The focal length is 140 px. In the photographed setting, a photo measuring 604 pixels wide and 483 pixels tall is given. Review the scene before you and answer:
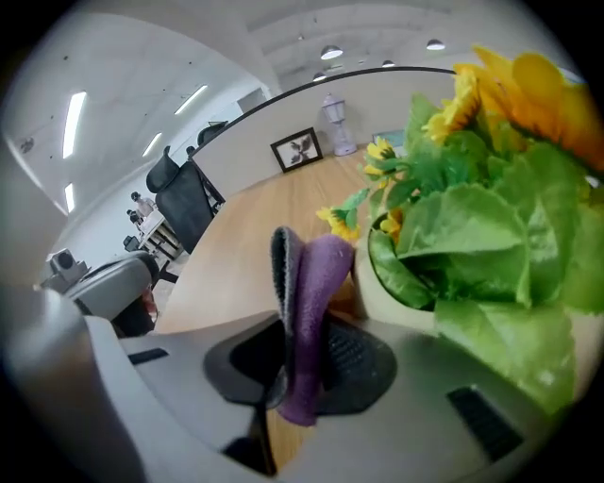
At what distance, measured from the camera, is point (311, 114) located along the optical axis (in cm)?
37.2

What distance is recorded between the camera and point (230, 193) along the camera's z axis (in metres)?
0.576

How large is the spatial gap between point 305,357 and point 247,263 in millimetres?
181

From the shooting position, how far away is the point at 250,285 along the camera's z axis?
197mm

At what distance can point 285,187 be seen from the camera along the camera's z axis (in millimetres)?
395

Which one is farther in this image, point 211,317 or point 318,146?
point 318,146

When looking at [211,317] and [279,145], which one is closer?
[211,317]

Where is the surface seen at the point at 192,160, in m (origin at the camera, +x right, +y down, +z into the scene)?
(-0.452, -0.318, 0.455)

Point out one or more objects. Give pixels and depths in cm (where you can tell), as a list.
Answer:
- purple cloth (317, 283): 8.4 cm
- pale pot (377, 287)

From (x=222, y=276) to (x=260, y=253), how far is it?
87mm

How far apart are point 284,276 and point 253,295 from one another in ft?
0.407

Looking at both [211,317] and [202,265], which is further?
[202,265]

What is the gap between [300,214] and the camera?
0.269 meters

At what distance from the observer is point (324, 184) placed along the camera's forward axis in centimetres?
31.7

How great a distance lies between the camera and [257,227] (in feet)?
0.983

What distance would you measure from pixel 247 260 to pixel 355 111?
54.1cm

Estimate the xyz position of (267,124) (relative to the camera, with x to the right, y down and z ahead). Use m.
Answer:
(-0.114, -0.380, 0.391)

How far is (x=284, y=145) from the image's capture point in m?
0.423
